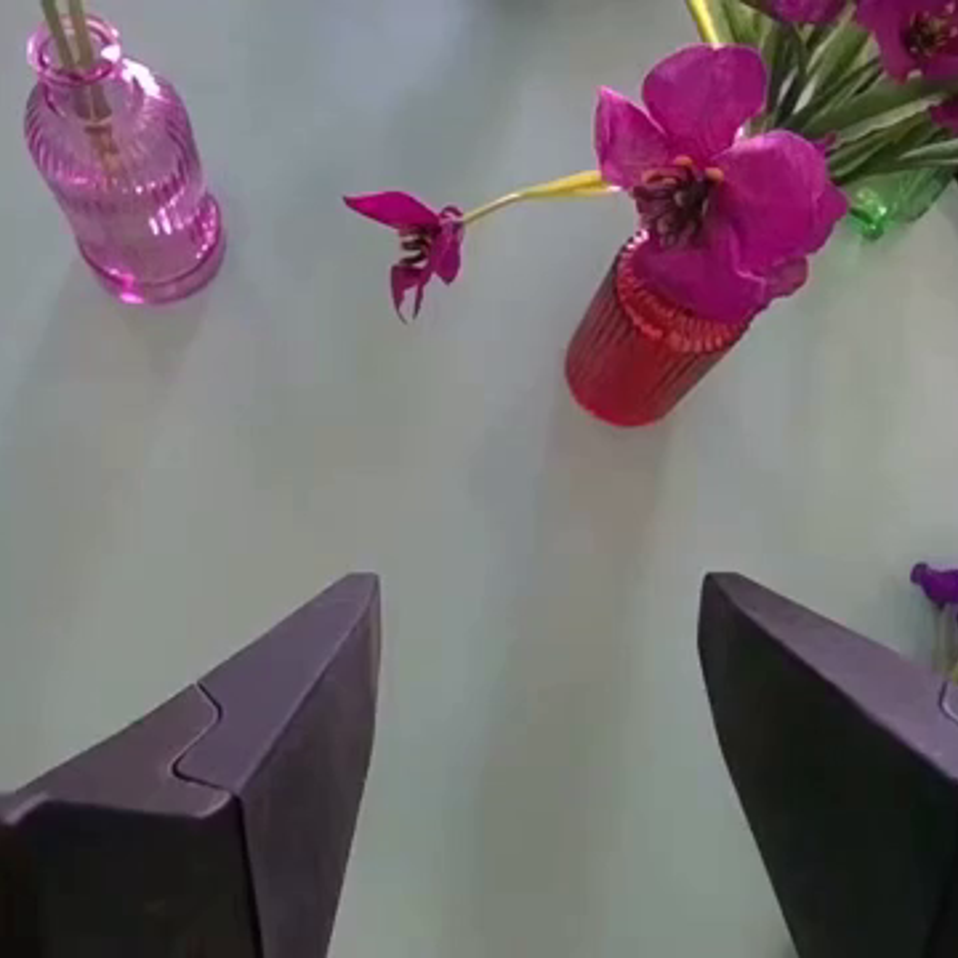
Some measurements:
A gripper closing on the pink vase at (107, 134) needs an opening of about 2.2 inches.
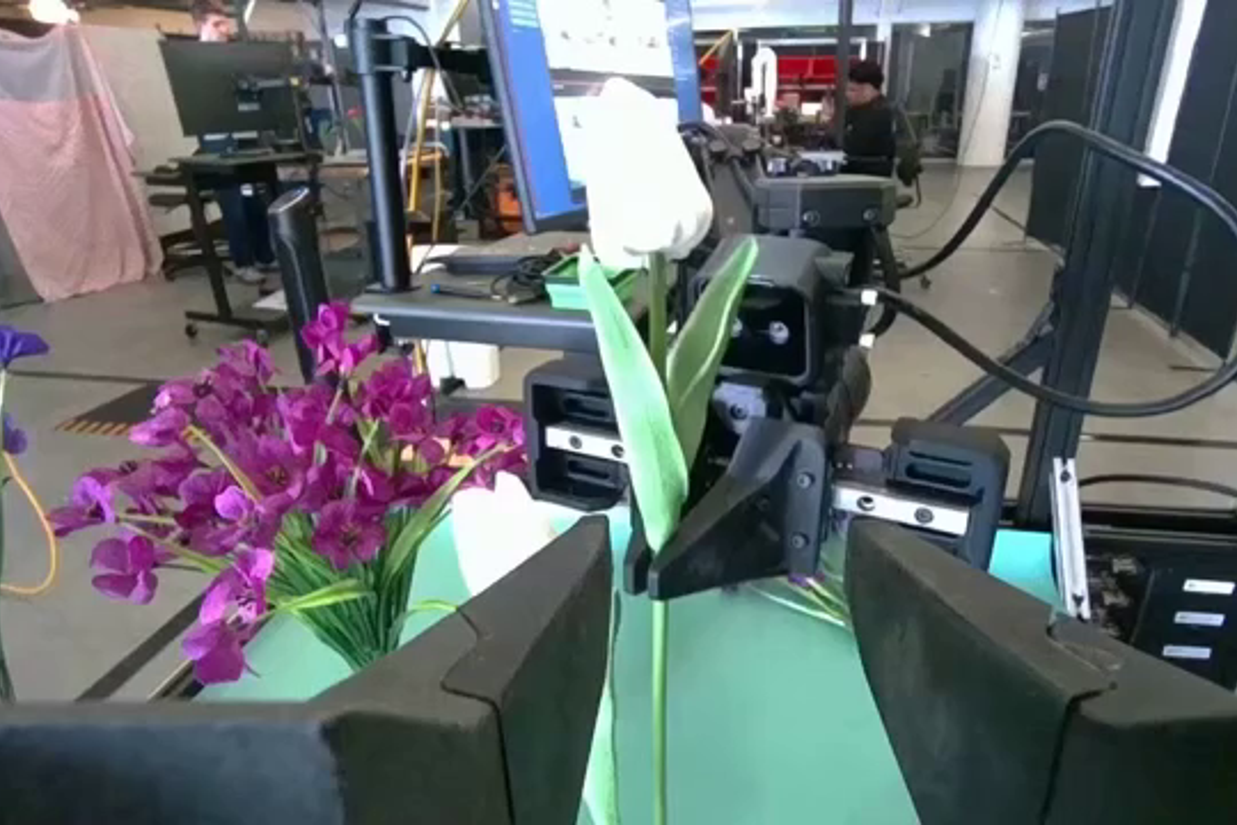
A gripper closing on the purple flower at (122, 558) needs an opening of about 1.0 inches.
